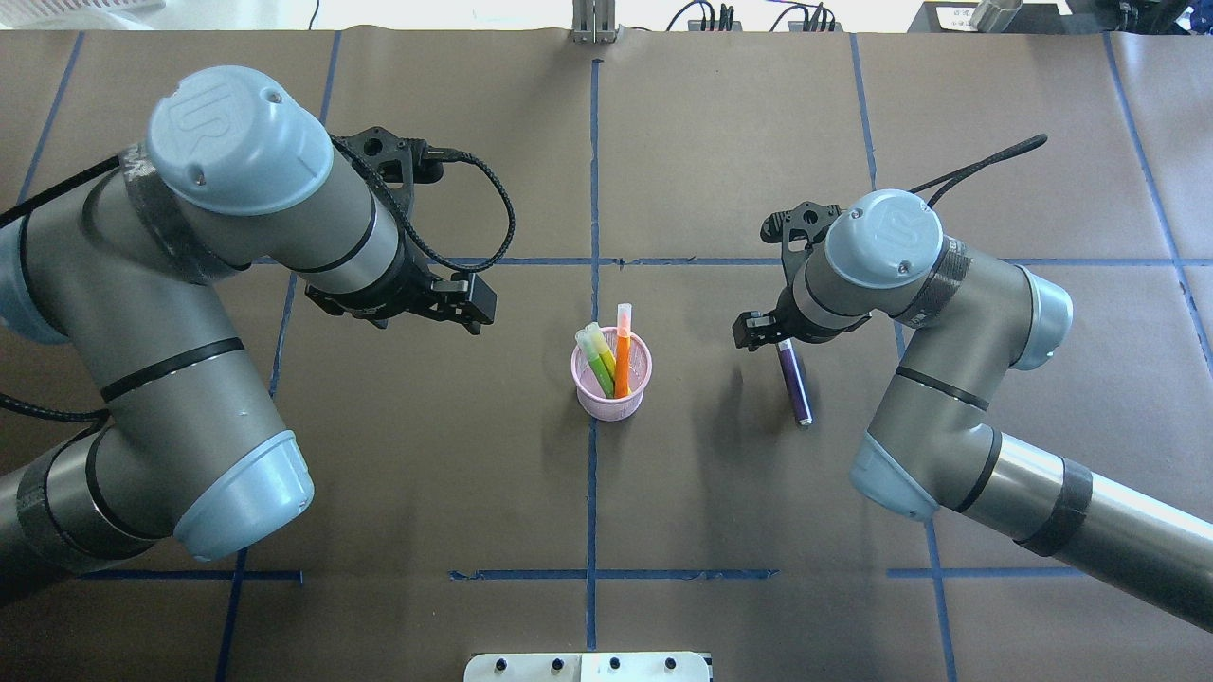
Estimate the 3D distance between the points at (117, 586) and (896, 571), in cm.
88.0
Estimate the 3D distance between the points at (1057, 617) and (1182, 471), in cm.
25.1
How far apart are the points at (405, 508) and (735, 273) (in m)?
0.515
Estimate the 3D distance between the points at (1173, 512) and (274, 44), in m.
1.225
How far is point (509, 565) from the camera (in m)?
0.759
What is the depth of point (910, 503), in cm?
52.8
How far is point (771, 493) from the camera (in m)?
0.790
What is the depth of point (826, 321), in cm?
61.9
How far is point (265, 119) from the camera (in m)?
0.325
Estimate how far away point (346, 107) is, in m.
0.975
